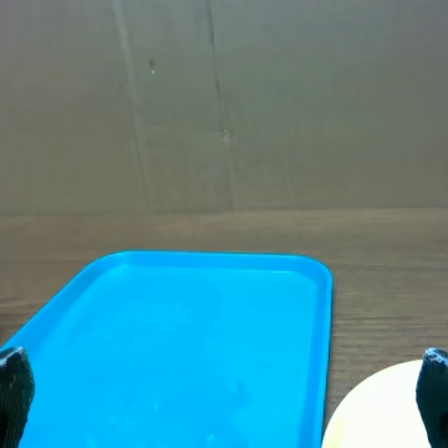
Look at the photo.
- jaw tips to the blue plate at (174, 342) forward along the gripper's axis: 222mm
- the blue plate L-R distance from jaws: Left: 46mm
